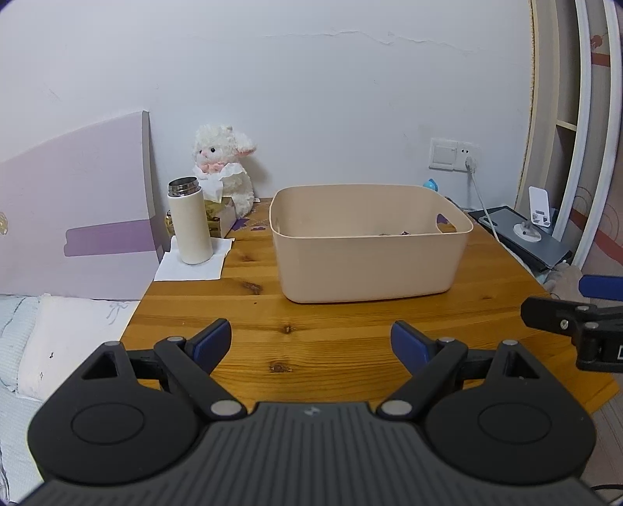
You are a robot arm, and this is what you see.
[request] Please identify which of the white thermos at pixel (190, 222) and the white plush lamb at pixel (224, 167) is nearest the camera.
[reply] the white thermos
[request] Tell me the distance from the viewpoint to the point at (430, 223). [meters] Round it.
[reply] It's 0.53 m away.
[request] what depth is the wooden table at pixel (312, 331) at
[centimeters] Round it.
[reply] 38 cm from the camera.
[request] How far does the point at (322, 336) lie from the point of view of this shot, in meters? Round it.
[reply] 0.37 m or so.
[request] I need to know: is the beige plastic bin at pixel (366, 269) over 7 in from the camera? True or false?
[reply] true
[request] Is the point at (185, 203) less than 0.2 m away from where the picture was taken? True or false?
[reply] false
